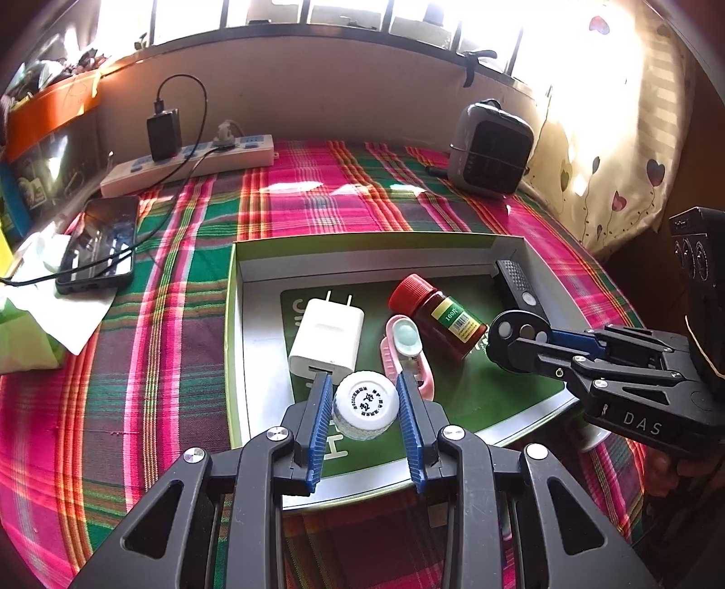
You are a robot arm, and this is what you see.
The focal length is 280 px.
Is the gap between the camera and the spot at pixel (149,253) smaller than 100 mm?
Nope
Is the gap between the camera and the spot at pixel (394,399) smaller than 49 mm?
Nope
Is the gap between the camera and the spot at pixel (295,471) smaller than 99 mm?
Yep
